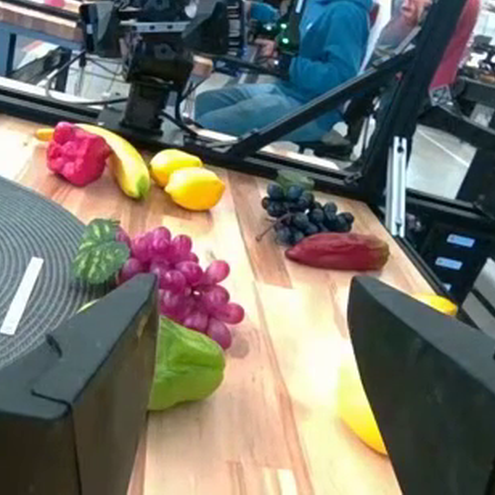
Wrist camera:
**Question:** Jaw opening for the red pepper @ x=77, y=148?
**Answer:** 6.7 centimetres.

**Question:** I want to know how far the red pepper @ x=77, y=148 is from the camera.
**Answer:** 57.5 centimetres.

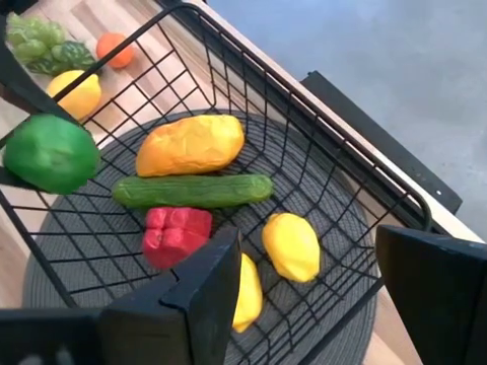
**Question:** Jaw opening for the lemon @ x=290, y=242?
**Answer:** 4.5 centimetres.

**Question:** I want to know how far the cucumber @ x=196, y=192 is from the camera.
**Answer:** 33.0 centimetres.

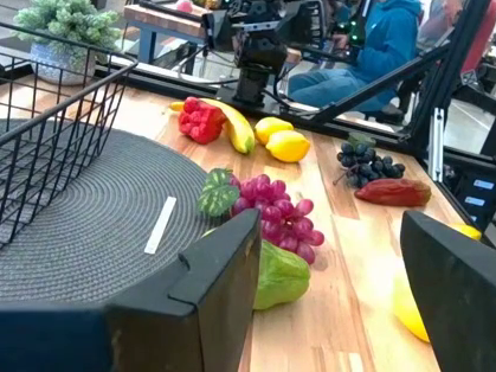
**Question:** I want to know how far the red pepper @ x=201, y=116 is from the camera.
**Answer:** 57.8 centimetres.

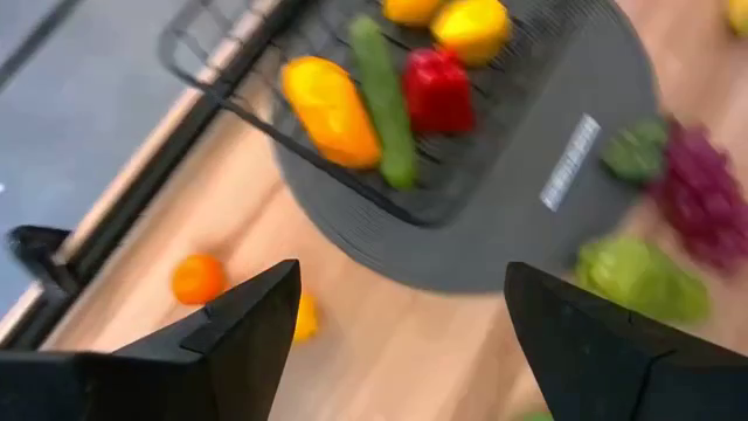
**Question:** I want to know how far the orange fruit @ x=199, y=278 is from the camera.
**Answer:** 31.2 centimetres.

